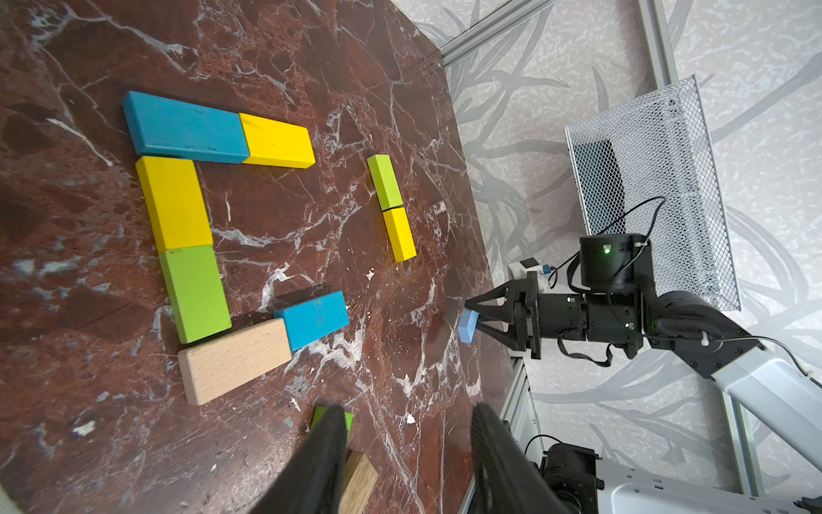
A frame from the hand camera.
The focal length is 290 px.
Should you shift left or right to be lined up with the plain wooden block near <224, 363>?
left
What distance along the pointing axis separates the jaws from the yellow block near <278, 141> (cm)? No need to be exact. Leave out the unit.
18
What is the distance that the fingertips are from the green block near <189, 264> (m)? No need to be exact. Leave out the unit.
0.15
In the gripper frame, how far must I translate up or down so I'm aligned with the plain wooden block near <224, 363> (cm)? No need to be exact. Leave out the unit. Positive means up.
-4
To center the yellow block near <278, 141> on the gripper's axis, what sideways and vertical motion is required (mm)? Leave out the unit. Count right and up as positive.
[-104, 60]
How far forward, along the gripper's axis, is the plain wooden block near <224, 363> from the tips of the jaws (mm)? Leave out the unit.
63
